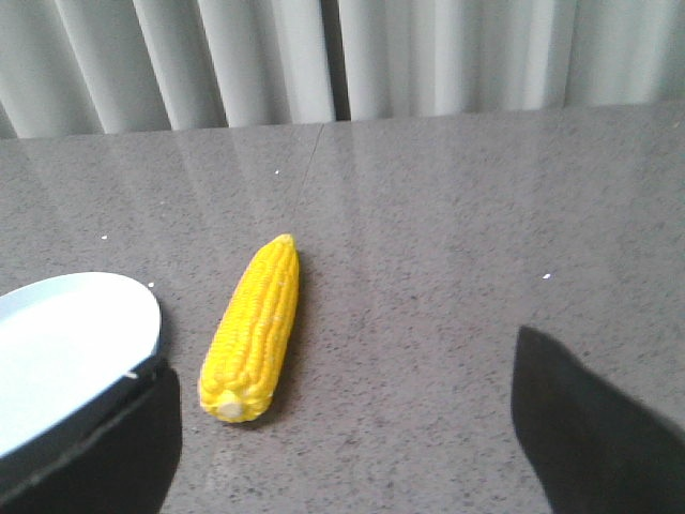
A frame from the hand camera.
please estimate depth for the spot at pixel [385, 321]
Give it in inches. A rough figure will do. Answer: About 16 inches from the camera.
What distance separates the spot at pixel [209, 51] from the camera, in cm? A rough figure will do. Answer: 72 centimetres, roughly.
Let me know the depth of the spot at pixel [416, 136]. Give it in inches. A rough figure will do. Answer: Maybe 26 inches.
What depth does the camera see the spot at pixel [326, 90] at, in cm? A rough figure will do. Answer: That's 71 centimetres.
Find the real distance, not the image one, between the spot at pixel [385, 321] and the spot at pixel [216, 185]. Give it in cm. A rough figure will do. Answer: Close to 30 centimetres.
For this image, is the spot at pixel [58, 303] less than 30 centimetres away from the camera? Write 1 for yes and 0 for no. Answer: 0
